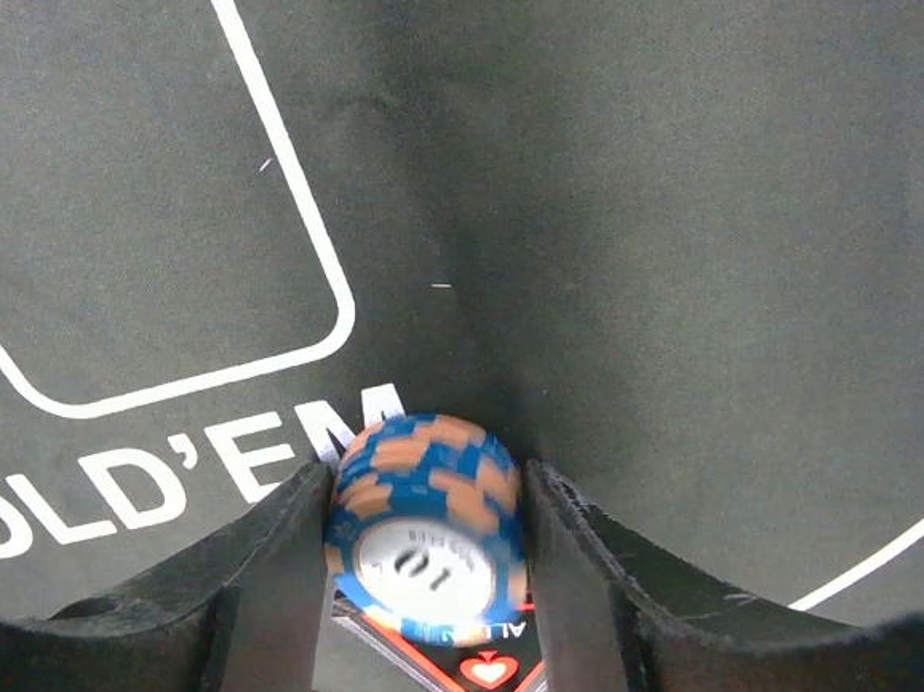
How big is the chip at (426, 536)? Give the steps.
Physical span: about 4.4 cm
Opposite edges: (426, 414), (426, 643)
Span in the image = 643 - 414 = 229 px
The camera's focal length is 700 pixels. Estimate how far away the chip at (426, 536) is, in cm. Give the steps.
Distance from the camera = focal length * physical span / span in the image = 700 * 4.4 / 229 = 13.4 cm
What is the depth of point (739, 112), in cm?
10.7
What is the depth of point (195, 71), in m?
0.104
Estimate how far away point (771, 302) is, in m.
0.126
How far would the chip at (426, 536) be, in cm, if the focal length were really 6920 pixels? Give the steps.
Distance from the camera = focal length * physical span / span in the image = 6920 * 4.4 / 229 = 133.0 cm
